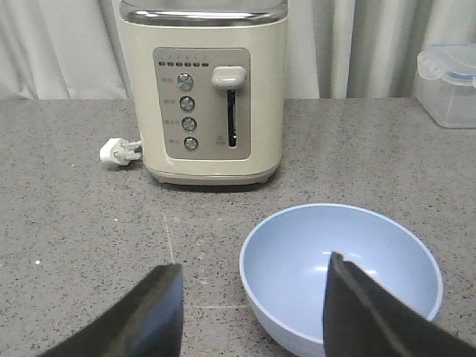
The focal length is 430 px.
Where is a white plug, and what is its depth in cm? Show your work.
Pixel: (118, 152)
Endpoints: (120, 138), (120, 164)
Size in pixels = 164 - 138 = 26 px
Actual size ≈ 3.0 cm
Distance from the camera = focal length * actual size / size in pixels = 430 * 3.0 / 26 = 49.6 cm
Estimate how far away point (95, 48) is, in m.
0.62
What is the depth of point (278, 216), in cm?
33.8
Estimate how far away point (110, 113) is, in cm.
62.3
